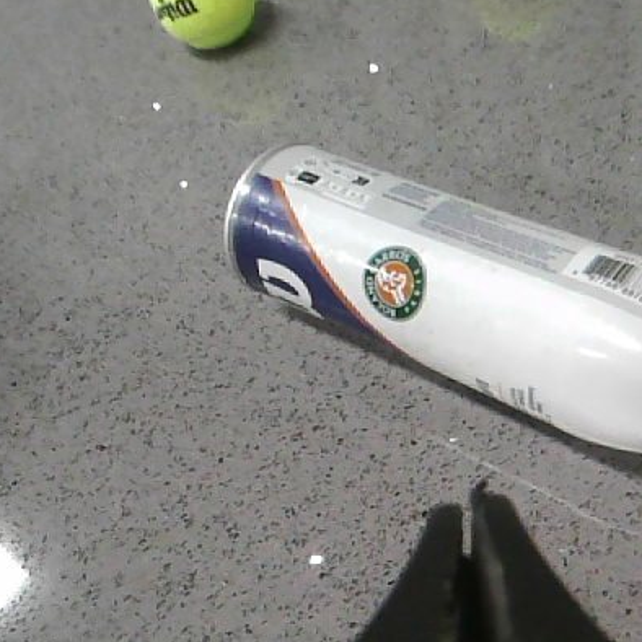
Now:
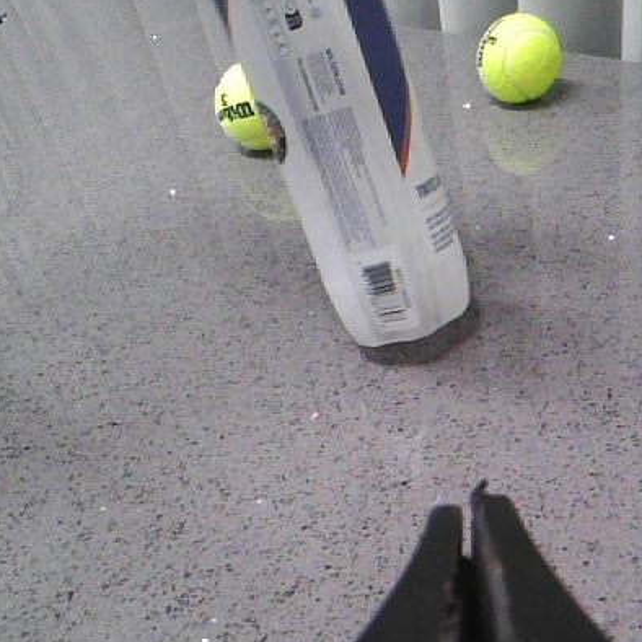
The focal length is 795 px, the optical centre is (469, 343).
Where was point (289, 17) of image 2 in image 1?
moved
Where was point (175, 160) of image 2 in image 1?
[116, 68]
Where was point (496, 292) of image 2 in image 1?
hidden
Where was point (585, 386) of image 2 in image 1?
hidden
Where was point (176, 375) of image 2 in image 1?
[163, 377]
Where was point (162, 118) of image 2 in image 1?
[92, 4]
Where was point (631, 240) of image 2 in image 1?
out of view
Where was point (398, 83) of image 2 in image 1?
moved
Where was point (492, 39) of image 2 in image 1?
out of view
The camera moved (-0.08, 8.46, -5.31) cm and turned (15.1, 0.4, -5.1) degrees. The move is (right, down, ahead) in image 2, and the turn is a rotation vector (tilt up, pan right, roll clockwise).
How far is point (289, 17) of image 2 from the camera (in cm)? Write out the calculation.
Match in image 1: it moved, so can't triangulate
Depth ≈ 28.8 cm
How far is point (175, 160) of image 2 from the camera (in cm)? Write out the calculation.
Match in image 1: (116, 68)
Lens distortion: small
Without the rotation = (116, 68) rotated by (-15.1, -0.4, 5.1) degrees = (145, 259)
Disparity in y = 259 − 160 = 99 px
Pixels from centre = 259 − 343 = -84 px
Depth = (focal length × move down − pixels from centre × move ahead) ÷ disparity = (795 × 8.46 − (-84) × (-5.31)) ÷ 99 = (6725.7 − 446.04) ÷ 99 = 6279.66 ÷ 99 = 63.4 cm
